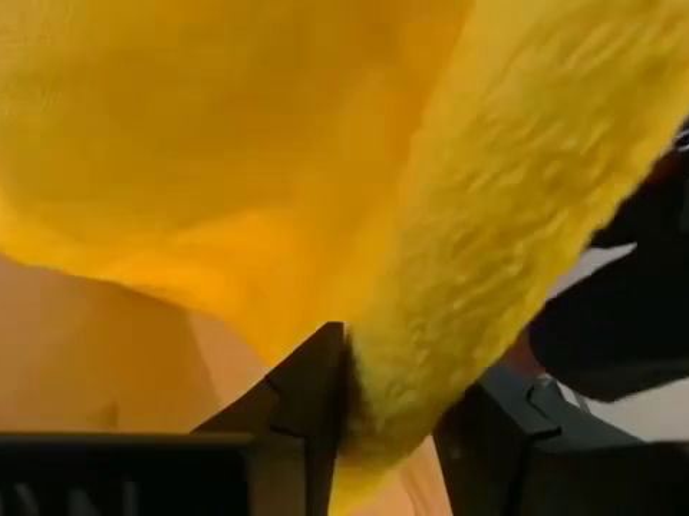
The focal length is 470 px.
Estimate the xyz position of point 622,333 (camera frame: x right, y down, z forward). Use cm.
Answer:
(45.6, 12.4, 75.8)

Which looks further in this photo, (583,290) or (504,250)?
(583,290)

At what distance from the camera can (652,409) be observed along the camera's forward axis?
2307 mm

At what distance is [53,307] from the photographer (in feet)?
0.702

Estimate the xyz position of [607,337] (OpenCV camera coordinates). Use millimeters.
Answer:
(443, 134, 777)

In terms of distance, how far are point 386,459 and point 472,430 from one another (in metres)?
0.021

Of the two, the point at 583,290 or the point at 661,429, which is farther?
the point at 661,429

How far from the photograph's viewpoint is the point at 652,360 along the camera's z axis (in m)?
0.749

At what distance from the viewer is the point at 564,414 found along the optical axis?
62 mm

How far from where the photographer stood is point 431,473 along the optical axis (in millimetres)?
304

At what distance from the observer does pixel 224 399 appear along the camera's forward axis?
24.3 cm

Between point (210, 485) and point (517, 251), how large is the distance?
5.1cm

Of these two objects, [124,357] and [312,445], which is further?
[124,357]

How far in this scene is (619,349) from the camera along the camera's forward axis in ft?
2.525

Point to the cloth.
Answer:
[312, 188]

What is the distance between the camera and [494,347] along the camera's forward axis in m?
0.073

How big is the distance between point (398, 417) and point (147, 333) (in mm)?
188

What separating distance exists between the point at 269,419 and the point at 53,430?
7.20 inches
